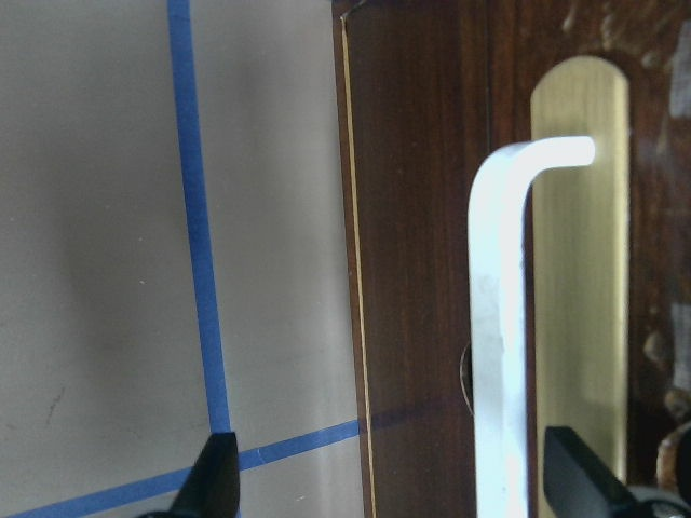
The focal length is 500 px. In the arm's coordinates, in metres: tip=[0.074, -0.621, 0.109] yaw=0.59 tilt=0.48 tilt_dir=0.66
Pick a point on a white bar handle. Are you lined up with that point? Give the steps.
White bar handle: pixel (500, 323)
Where the gripper would land: (271, 354)
Error right in the image ≈ 0.010 m
Error up in the image ≈ 0.044 m
Image right, in the arm's axes = (cos(yaw), sin(yaw)) = (cos(0.59), sin(0.59)) = (0.831, 0.556)
Image up, in the arm's axes = (-sin(yaw), cos(yaw)) = (-0.556, 0.831)
Move = error right × image right + error up × image up = 0.010 × (0.831, 0.556) + 0.044 × (-0.556, 0.831) = (-0.016, 0.042) m
Goal = tip + move = (0.074, -0.621) + (-0.016, 0.042) = (0.058, -0.579) m
Distance to move = √((-0.016)² + 0.042²) = 0.045 m
Lined up (within 0.02 m)? 0.045 ≥ 0.02, so no
